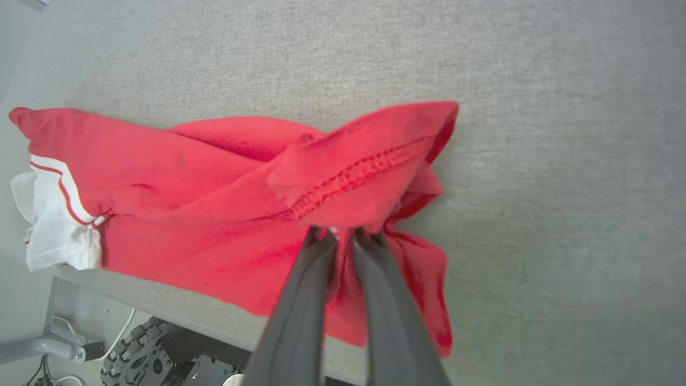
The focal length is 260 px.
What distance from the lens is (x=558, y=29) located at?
129 millimetres

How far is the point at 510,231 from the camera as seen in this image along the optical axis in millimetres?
130

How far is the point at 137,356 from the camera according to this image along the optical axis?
0.476 metres

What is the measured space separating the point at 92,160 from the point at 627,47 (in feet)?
1.238

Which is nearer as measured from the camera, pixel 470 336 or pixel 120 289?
pixel 470 336

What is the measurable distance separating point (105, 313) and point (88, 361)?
0.466 feet

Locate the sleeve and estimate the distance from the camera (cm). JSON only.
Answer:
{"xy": [54, 235], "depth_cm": 23.6}

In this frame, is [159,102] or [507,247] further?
[159,102]

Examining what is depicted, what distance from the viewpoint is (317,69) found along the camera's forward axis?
17.3cm

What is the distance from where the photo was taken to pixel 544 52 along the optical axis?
130 millimetres

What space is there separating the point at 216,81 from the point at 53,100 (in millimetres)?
280

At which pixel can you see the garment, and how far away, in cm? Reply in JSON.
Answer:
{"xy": [214, 177], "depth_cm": 17.8}

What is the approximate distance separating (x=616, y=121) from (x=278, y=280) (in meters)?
0.195

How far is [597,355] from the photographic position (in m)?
0.114

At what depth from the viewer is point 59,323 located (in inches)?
34.96

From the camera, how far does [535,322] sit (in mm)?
125

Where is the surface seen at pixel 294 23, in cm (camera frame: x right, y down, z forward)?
(-3.4, -11.8, 18.6)

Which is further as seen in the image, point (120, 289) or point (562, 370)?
point (120, 289)

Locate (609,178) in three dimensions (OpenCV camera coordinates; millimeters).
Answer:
(124, -4, 116)
